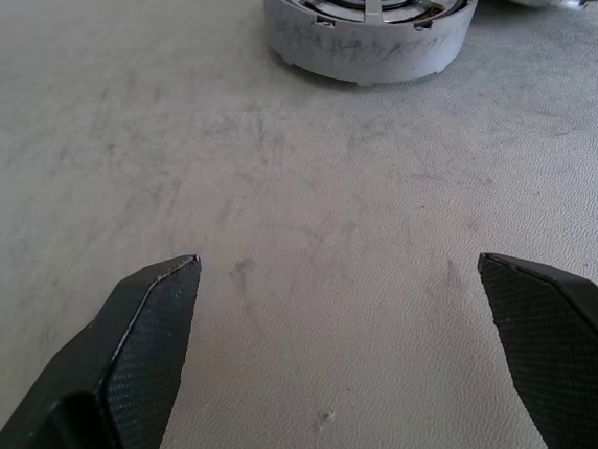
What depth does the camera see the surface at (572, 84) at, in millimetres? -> Approximately 177 millimetres.
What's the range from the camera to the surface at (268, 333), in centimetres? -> 10.5 centimetres or so.
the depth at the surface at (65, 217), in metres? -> The camera is 0.129 metres from the surface at (65, 217).
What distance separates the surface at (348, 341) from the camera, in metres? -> That's 0.104 metres.
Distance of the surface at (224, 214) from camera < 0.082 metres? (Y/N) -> N
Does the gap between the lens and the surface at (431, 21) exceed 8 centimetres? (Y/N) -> Y
